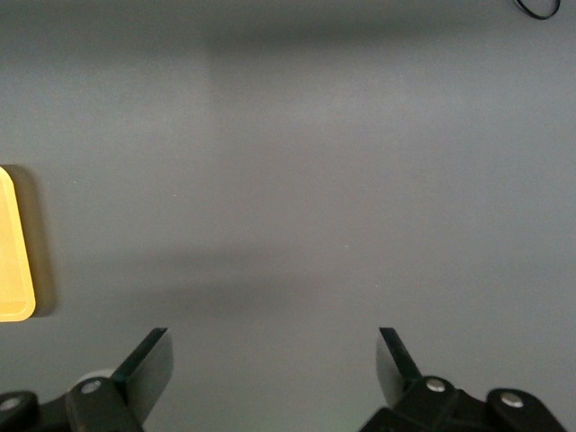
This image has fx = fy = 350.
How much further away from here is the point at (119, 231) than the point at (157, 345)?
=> Around 44.0 cm
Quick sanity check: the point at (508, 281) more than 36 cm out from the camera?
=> Yes
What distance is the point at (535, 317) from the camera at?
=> Around 59.9 cm
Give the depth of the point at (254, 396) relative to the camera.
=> Around 63.5 cm
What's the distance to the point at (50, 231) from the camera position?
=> Around 57.6 cm
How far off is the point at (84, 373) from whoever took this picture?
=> Around 63.0 cm
